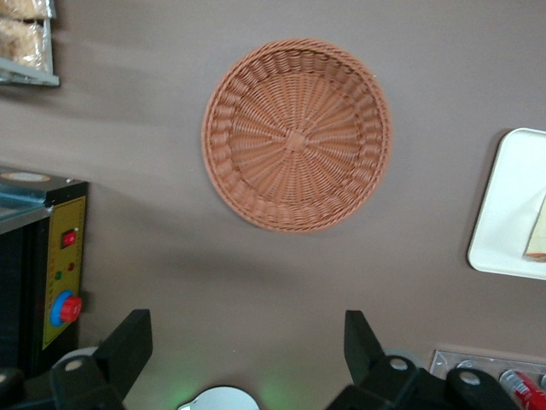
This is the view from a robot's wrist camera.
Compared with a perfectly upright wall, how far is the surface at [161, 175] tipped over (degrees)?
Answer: About 90 deg.
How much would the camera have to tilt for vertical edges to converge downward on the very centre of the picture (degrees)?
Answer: About 11 deg.
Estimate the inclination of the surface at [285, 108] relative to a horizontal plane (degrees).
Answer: About 1 deg.
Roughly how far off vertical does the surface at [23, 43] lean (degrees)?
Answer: About 81 deg.
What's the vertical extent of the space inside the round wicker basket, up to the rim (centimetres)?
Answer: About 4.5 cm.
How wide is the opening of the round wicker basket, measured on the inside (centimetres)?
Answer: About 27.6 cm.
